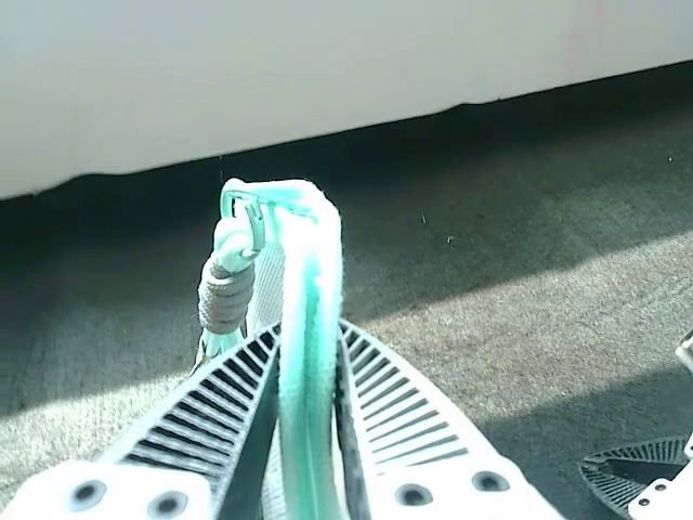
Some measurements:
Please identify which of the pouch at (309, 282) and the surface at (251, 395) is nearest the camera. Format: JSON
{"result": "surface at (251, 395)"}
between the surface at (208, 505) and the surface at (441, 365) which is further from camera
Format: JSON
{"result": "surface at (441, 365)"}
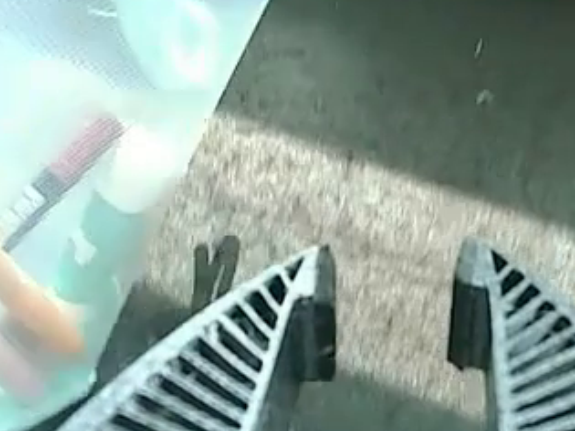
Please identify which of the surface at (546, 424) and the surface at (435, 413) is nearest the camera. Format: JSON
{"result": "surface at (546, 424)"}
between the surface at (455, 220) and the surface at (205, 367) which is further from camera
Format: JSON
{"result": "surface at (455, 220)"}
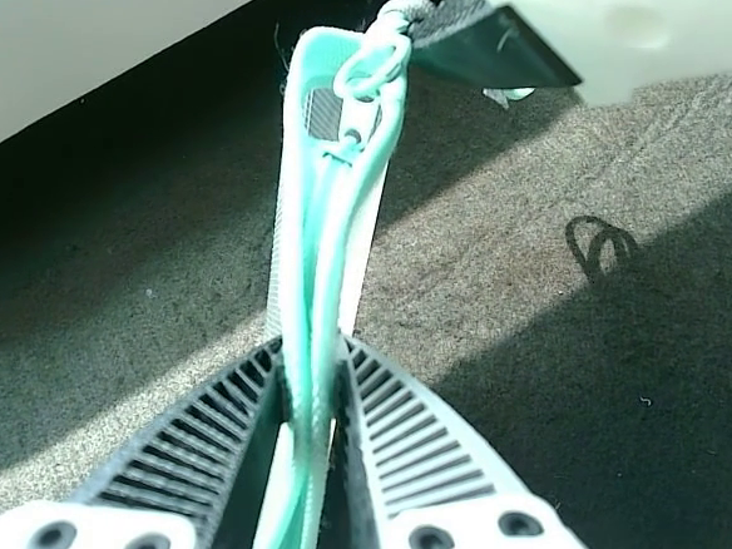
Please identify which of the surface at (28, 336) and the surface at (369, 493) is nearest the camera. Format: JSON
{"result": "surface at (369, 493)"}
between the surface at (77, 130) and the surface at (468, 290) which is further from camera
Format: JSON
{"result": "surface at (77, 130)"}
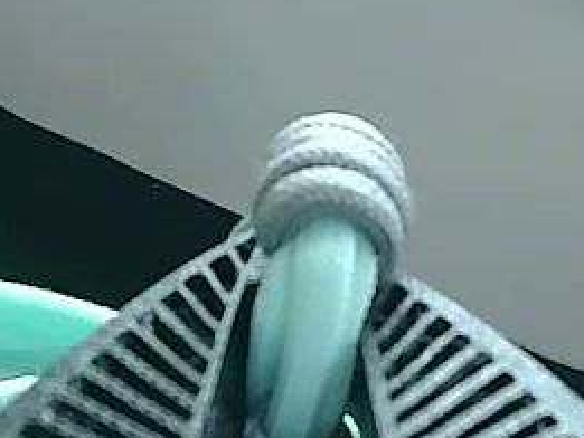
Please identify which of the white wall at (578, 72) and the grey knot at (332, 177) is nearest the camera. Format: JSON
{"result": "grey knot"}
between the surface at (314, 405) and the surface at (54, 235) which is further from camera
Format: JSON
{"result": "surface at (54, 235)"}
